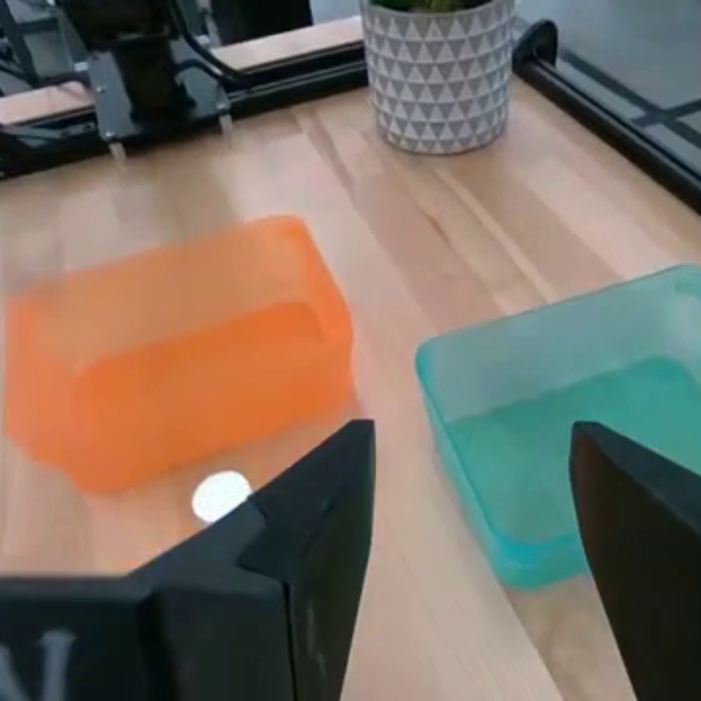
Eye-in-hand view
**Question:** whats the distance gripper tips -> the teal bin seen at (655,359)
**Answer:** 334 mm

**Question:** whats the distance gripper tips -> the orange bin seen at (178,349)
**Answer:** 369 mm

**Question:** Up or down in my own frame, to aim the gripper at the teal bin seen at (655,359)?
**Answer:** down

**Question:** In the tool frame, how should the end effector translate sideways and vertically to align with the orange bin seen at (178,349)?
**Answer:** left by 173 mm, down by 95 mm

